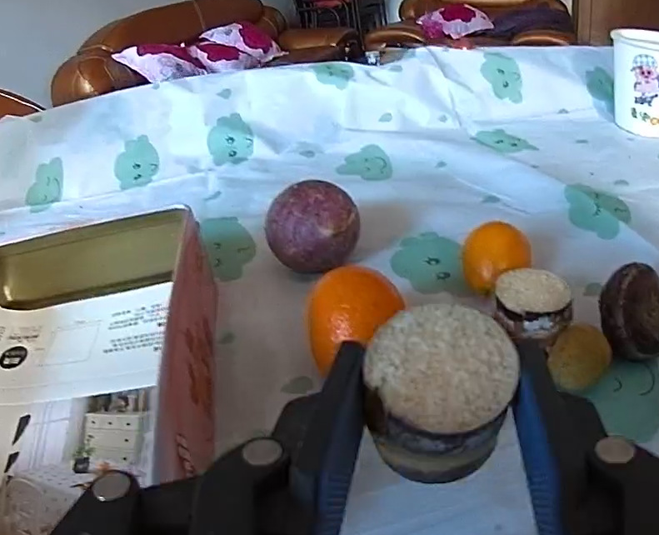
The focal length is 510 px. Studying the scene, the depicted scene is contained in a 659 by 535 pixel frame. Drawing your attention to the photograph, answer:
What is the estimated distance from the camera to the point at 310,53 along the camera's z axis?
10.614 ft

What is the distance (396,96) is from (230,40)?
2.822 m

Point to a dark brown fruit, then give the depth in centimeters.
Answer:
[635, 312], 17.9 centimeters

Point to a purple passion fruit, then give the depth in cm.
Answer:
(312, 226), 25.6 cm

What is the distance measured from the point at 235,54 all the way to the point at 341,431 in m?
3.023

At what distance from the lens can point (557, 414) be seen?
84 mm

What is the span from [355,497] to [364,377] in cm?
7.5

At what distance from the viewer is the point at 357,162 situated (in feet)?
1.365

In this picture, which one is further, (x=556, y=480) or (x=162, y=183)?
(x=162, y=183)

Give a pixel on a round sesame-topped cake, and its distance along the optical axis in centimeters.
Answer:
(441, 378), 10.4 centimeters

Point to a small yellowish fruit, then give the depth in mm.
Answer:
(579, 357), 174 mm

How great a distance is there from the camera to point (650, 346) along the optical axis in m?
0.176

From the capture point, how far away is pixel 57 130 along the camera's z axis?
44.7cm

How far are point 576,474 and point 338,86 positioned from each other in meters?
0.450

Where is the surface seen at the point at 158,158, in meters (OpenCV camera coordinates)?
(-0.162, -0.096, 0.450)

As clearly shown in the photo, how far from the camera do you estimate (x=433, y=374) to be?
0.104 metres

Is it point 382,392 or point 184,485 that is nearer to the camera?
point 184,485

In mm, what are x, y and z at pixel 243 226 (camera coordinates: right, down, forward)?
(-57, -26, 335)

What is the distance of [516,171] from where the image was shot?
1.115ft

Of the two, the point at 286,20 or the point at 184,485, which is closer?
the point at 184,485

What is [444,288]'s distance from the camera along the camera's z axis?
252 mm
